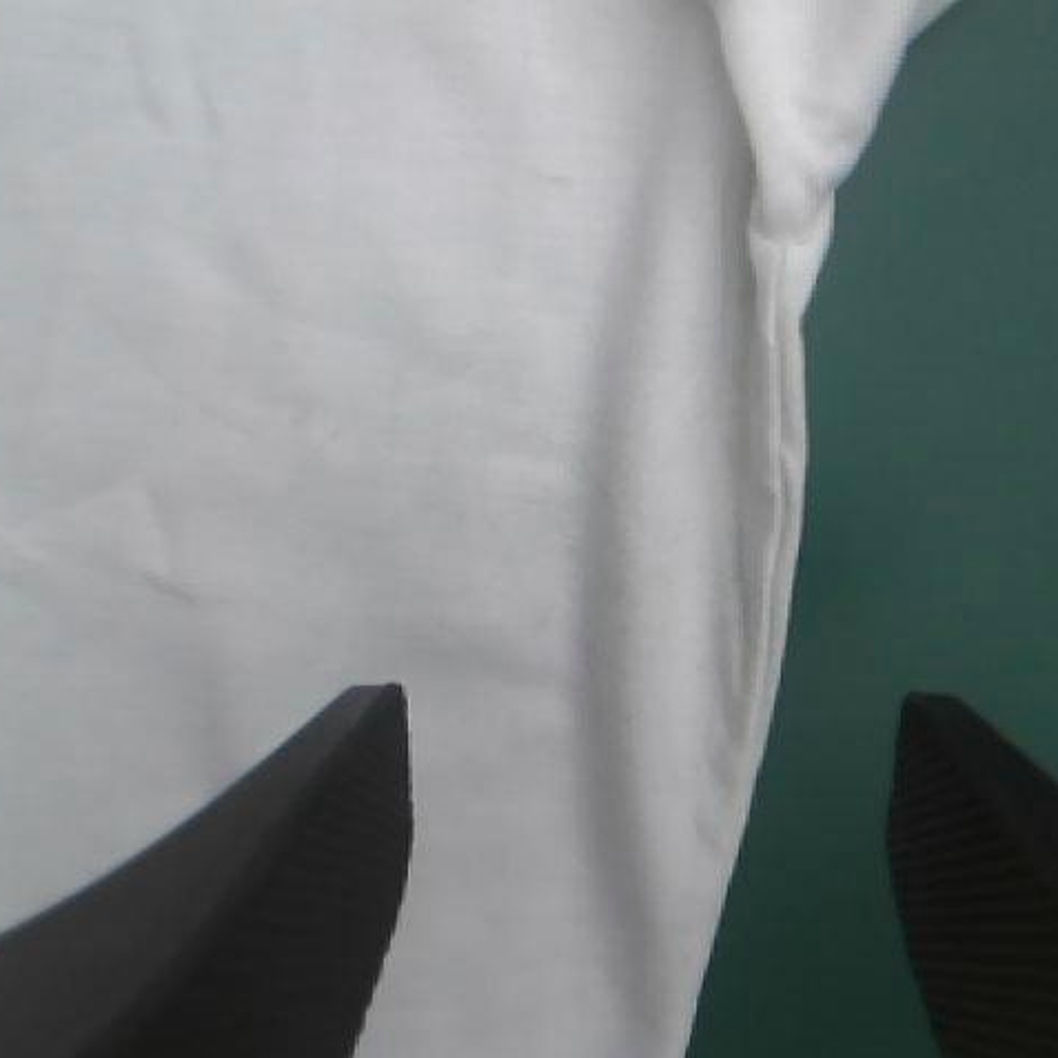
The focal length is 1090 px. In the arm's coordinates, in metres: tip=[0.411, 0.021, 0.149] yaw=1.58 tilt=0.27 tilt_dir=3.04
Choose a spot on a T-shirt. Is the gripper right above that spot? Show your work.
T-shirt: at (333, 336)
Spot straight below the gripper: (634, 628)
Offset right in the picture ≈ -0.052 m
Offset up in the picture ≈ 0.049 m
Picture right, in the arm's axes = (cos(yaw), sin(yaw)) = (cos(1.58), sin(1.58)) = (-0.009, 1.000)
Picture up, in the arm's axes = (-sin(yaw), cos(yaw)) = (-1.000, -0.009)
Move = offset right · picture right + offset up · picture up = -0.052 · (-0.009, 1.000) + 0.049 · (-1.000, -0.009) = (-0.049, -0.052) m
Target = tip + move = (0.411, 0.021) + (-0.049, -0.052) = (0.362, -0.031) m
Distance to move = √((-0.049)² + (-0.052)²) = 0.071 m
Lined up (within 0.02 m)? 0.071 ≥ 0.02, so no
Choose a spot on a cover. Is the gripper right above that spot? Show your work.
Cover: at (677, 489)
Spot straight below the gripper: (634, 628)
Offset right in the picture ≈ 0.007 m
Offset up in the picture ≈ 0.024 m
Picture right, in the arm's axes = (cos(yaw), sin(yaw)) = (cos(1.58), sin(1.58)) = (-0.009, 1.000)
Picture up, in the arm's axes = (-sin(yaw), cos(yaw)) = (-1.000, -0.009)
Move = offset right · picture right + offset up · picture up = 0.007 · (-0.009, 1.000) + 0.024 · (-1.000, -0.009) = (-0.024, 0.007) m
Target = tip + move = (0.411, 0.021) + (-0.024, 0.007) = (0.387, 0.028) m
Distance to move = √((-0.024)² + 0.007²) = 0.025 m
Lined up (within 0.02 m)? 0.025 ≥ 0.02, so no
